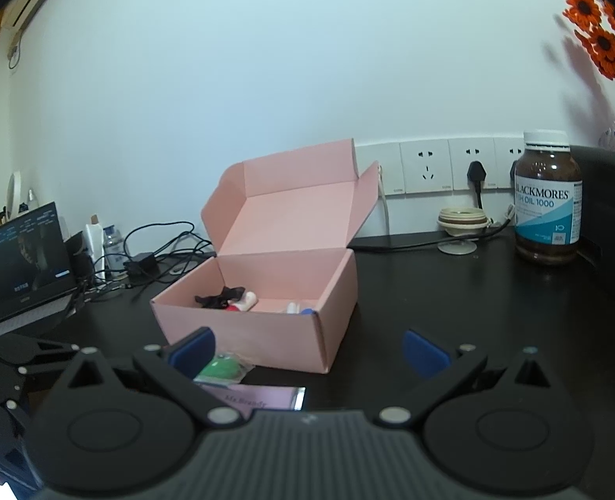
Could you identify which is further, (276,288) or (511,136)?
(511,136)

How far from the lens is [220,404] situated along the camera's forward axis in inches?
2.35

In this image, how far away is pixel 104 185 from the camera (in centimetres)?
66.4

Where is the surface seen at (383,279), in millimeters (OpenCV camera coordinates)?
(91, 35, 339)

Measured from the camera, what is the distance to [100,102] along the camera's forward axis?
582mm

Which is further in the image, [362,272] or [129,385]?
[362,272]

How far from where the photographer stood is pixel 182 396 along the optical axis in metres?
0.061

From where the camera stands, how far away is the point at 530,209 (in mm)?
267

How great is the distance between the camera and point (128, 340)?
11.81 inches

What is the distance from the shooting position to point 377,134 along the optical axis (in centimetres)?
45.4

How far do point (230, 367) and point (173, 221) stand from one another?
1.721 ft

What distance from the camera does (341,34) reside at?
0.407 metres

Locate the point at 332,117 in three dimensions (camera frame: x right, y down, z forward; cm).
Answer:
(4.3, -22.9, 46.5)

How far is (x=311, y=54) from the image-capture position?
0.433 meters

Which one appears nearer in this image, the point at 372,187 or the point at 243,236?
the point at 372,187

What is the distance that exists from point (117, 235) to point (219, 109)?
0.453m

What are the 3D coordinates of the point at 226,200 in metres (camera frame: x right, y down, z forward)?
(-0.108, -0.066, 0.373)

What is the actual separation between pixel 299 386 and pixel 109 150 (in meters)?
0.778

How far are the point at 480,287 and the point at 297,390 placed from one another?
0.711 feet

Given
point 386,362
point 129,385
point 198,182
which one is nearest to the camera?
point 129,385

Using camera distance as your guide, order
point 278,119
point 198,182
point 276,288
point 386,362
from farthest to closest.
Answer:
point 198,182, point 278,119, point 276,288, point 386,362

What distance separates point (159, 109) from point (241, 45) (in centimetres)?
24.1

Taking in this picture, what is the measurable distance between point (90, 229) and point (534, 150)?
101.3 centimetres
